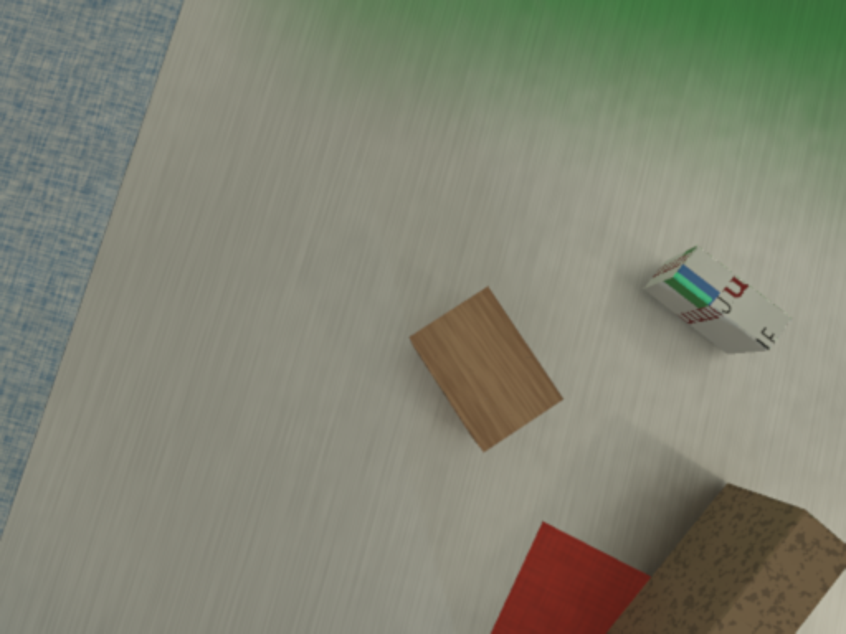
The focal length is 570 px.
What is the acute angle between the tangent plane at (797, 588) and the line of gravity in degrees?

90°

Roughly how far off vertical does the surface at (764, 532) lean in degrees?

0°

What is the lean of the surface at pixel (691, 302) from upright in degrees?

1°

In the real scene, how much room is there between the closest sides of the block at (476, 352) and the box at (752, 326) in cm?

7.6 centimeters

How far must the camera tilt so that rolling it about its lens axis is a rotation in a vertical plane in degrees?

84°

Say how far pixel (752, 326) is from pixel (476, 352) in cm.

12.8 centimeters

